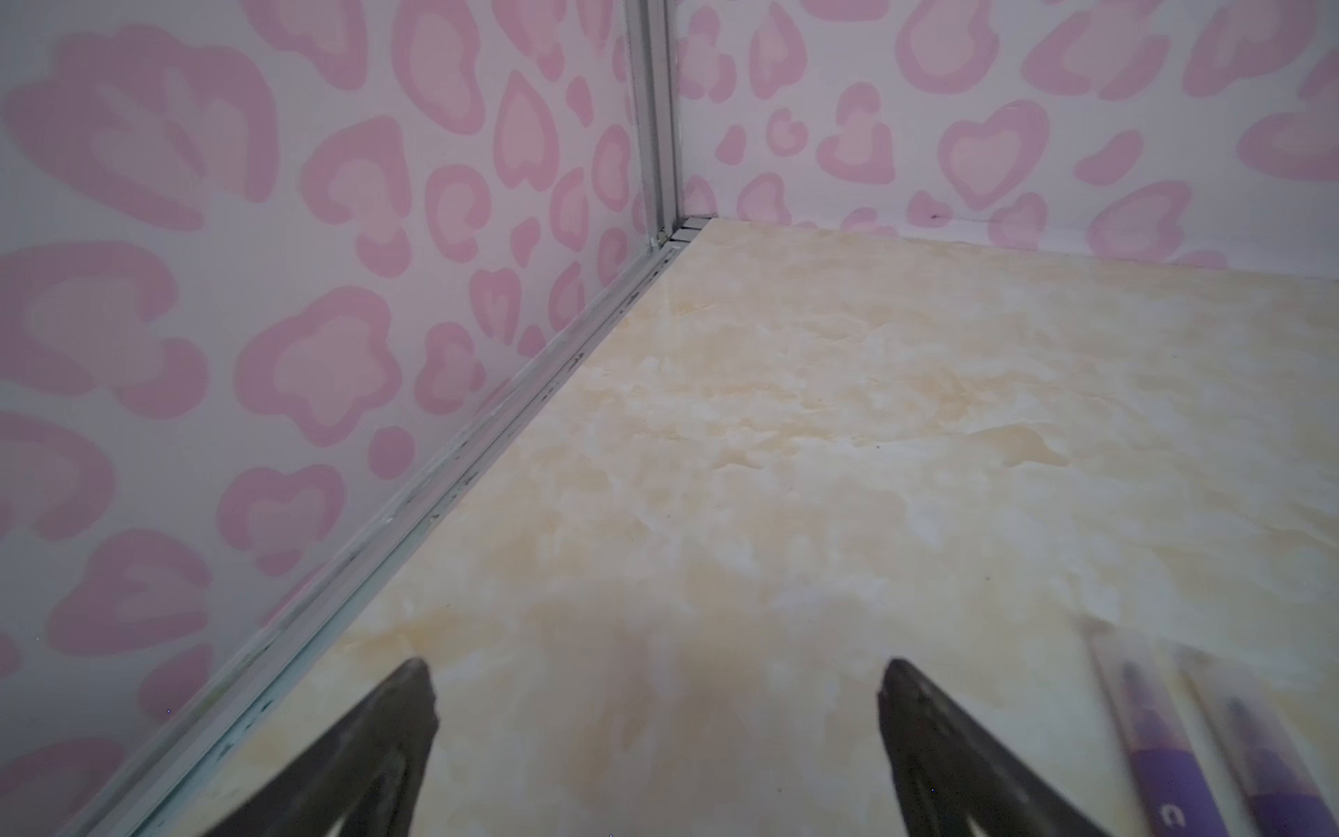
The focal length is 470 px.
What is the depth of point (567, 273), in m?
0.436
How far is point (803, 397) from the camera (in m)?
0.289
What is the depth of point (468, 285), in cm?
34.5
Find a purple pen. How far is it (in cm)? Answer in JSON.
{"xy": [1178, 806], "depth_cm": 13.5}
